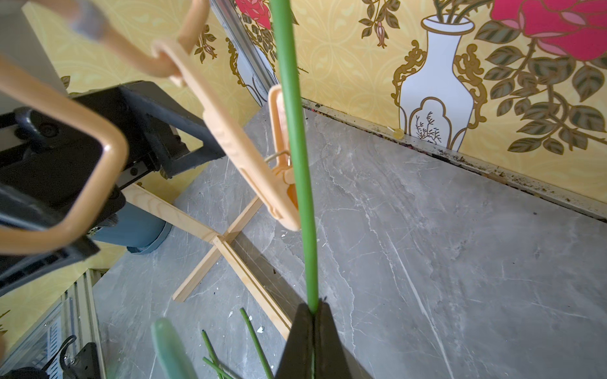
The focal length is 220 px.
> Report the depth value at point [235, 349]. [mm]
379 mm
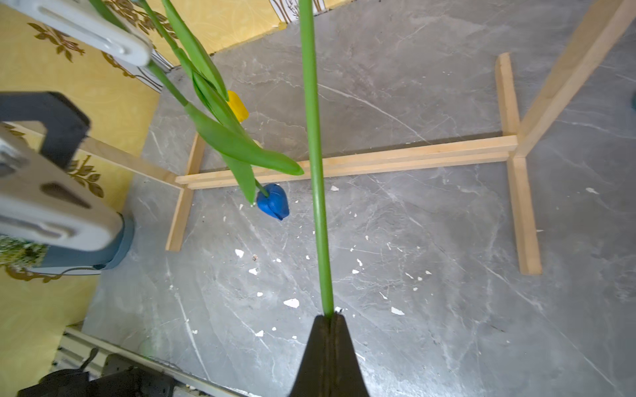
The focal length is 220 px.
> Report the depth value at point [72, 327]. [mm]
545 mm
